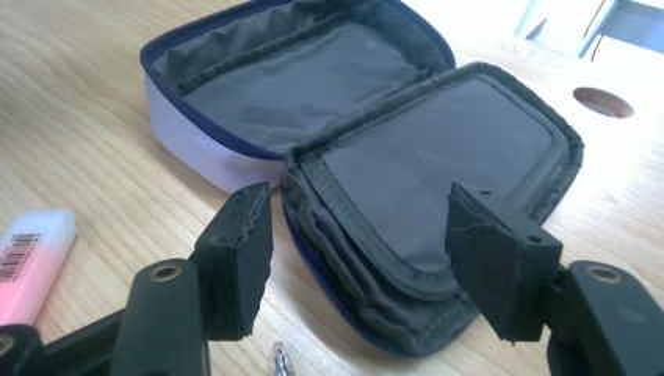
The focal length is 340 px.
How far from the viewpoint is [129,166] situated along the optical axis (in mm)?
199

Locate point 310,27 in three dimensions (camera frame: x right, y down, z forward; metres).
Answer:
(-0.017, -0.136, 0.288)

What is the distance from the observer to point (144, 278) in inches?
2.62

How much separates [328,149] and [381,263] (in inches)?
2.29

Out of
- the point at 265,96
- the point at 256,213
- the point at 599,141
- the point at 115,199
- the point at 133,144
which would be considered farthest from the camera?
the point at 599,141

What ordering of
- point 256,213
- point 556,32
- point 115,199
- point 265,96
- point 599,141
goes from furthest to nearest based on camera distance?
point 556,32
point 599,141
point 265,96
point 115,199
point 256,213

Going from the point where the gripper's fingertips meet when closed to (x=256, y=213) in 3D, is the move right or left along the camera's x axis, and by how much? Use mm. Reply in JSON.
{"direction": "left", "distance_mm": 28}

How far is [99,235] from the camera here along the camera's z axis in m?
0.167

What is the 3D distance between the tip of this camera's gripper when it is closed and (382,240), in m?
0.035

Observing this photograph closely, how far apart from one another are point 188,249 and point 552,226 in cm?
20.2

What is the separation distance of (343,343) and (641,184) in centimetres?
23.4

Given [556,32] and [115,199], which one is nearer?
[115,199]

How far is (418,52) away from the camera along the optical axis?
28.9 cm

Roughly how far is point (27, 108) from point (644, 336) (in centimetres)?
31.4

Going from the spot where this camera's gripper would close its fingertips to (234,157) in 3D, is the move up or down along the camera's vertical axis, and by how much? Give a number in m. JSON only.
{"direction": "up", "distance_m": 0.021}

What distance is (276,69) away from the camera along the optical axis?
0.257 metres

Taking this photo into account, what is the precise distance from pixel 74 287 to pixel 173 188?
2.56 inches

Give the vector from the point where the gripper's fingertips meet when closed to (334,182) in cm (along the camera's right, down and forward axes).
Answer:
(-0.8, -0.9, 3.8)

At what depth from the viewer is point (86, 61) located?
271 mm

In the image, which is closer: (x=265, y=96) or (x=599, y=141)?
(x=265, y=96)

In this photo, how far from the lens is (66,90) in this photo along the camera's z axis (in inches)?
9.59

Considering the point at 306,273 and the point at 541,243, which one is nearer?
the point at 541,243

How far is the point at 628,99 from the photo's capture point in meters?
0.311

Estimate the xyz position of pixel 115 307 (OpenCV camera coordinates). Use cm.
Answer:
(-9.3, 5.2, 14.5)

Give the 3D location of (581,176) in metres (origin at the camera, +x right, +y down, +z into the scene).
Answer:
(0.171, -0.008, 0.231)

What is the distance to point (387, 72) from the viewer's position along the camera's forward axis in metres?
0.278

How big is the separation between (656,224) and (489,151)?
0.114m
